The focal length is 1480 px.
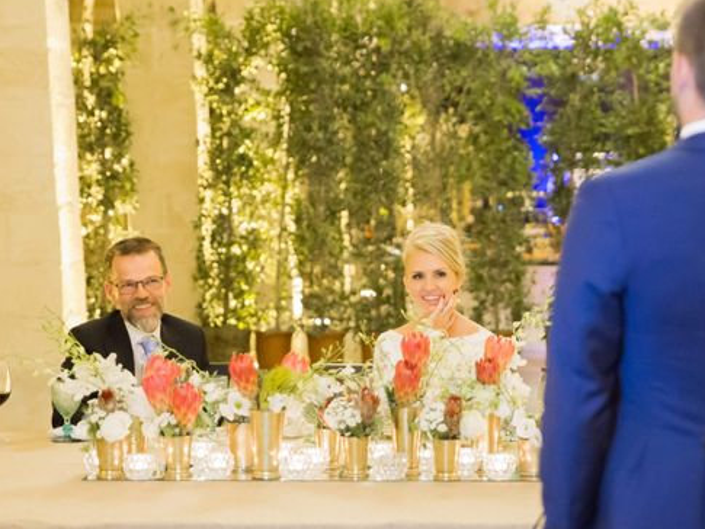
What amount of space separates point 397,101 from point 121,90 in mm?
2080

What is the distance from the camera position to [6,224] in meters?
7.29

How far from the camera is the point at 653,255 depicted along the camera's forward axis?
2398 millimetres

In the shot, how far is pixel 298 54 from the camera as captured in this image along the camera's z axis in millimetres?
10041

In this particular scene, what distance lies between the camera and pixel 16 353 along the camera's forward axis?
7.31m

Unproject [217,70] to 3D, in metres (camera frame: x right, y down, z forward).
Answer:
(-0.95, -1.36, 10.33)

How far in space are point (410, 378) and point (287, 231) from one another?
670 cm

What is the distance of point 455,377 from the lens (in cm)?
391

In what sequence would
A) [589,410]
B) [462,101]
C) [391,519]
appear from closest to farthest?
[589,410] < [391,519] < [462,101]

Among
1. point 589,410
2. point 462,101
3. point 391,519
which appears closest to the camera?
point 589,410

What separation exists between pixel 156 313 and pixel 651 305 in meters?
3.20

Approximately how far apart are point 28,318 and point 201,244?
3.22 metres

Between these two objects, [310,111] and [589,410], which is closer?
[589,410]

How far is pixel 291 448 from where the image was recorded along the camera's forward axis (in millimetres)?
3873

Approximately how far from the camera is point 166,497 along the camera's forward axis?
3638 millimetres

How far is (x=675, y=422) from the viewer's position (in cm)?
241

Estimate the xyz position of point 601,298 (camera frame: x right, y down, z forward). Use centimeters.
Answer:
(41, 6, 241)

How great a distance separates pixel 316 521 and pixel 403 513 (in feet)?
0.66

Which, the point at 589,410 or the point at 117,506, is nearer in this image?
the point at 589,410

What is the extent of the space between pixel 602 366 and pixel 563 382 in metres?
0.07

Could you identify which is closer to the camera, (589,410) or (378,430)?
(589,410)

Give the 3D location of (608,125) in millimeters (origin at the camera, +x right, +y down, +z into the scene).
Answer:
(1752, -951, 10085)

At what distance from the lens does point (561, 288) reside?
246 centimetres
